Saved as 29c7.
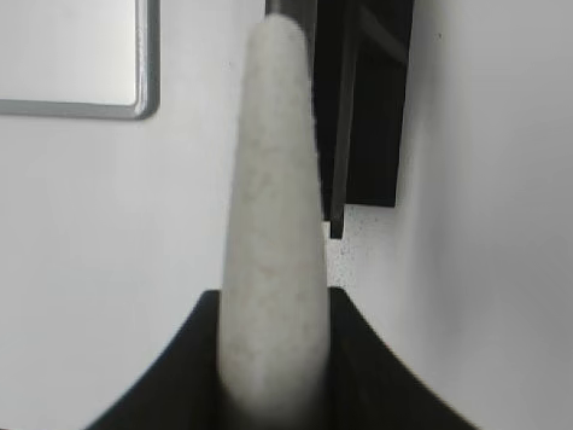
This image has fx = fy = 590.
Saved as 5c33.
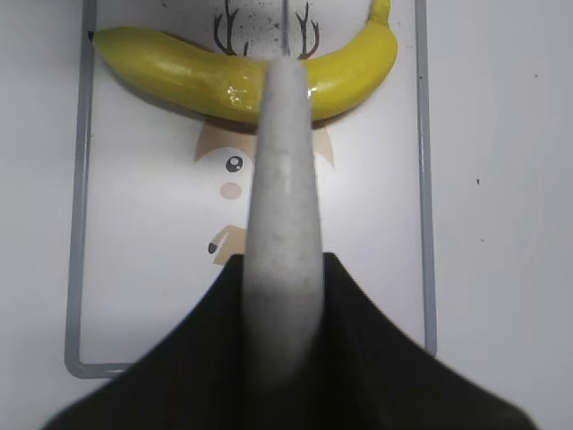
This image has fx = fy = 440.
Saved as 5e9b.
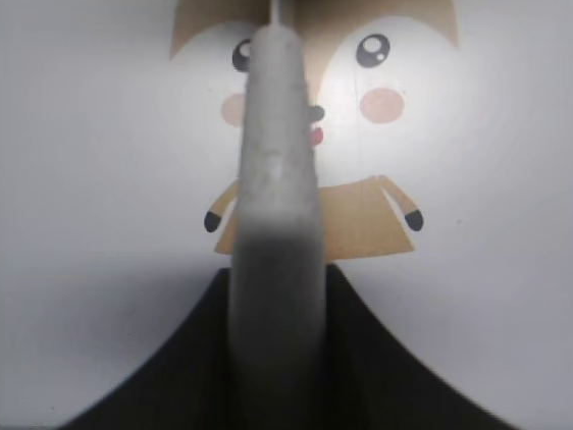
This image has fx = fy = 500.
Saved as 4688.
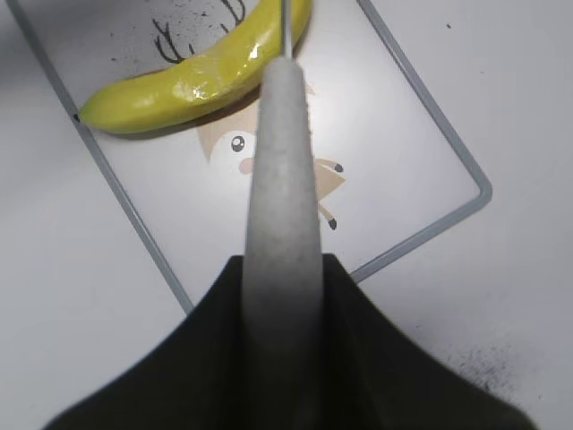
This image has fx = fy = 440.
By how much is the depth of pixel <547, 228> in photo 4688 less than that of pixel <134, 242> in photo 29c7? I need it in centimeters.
6 cm.
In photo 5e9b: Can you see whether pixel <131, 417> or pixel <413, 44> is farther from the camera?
Pixel <413, 44>.
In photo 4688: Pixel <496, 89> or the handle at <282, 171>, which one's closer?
The handle at <282, 171>.
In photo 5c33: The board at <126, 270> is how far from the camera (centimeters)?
27 cm.
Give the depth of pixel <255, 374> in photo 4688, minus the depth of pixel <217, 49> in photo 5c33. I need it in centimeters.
-19 cm.
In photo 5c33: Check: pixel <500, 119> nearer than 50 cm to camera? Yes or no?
Yes.
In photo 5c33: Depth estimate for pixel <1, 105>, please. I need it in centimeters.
27 cm.
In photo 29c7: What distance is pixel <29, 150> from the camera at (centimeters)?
35 cm.
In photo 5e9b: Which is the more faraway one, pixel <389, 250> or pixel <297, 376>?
Pixel <389, 250>.
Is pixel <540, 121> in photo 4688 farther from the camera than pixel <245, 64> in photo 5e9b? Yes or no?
Yes.
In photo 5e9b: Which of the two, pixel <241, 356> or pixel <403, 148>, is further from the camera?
Pixel <403, 148>.
